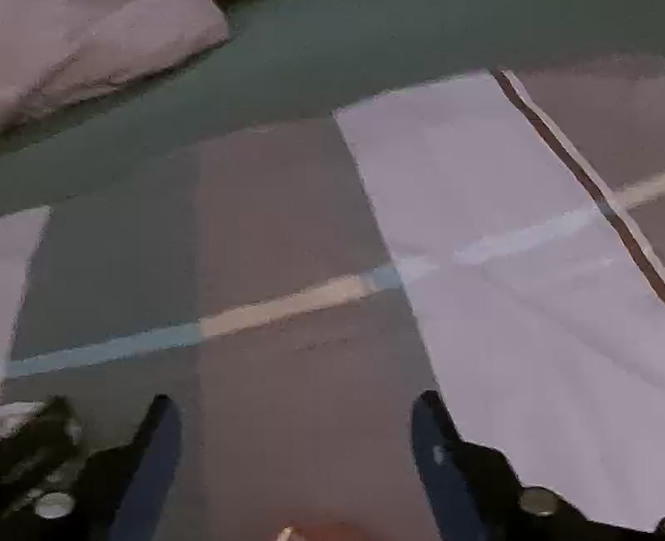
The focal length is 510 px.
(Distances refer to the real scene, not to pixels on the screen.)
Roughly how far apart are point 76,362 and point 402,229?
0.225 meters

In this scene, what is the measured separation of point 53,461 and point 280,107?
36.6 cm

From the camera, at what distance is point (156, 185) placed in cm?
40.9

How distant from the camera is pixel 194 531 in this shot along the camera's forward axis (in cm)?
21.6

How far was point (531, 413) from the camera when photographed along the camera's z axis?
22.7 cm

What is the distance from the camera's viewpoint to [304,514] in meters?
0.215

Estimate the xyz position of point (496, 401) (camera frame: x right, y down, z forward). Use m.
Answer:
(0.080, 0.063, 0.235)

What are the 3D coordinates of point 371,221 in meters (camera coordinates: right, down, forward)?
(0.025, -0.031, 0.331)

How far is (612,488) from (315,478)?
140 mm

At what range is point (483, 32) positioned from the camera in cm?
49.6

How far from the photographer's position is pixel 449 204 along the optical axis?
1.079ft

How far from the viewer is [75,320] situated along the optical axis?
1.056 ft

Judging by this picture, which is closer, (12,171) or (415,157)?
(415,157)

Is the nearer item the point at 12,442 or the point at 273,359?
the point at 12,442

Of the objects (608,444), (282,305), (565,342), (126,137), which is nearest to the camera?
(608,444)

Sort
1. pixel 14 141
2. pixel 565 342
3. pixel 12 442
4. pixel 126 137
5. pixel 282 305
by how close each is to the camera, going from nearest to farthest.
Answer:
1. pixel 12 442
2. pixel 565 342
3. pixel 282 305
4. pixel 126 137
5. pixel 14 141

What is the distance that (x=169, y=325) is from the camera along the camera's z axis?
0.997 feet

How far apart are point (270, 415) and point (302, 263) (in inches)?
4.03

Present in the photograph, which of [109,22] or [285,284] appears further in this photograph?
[109,22]

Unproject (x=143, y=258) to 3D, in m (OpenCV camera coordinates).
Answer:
(-0.135, -0.009, 0.350)

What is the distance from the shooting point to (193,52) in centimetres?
58.2

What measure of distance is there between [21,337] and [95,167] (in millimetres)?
201

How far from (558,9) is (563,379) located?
1.607ft
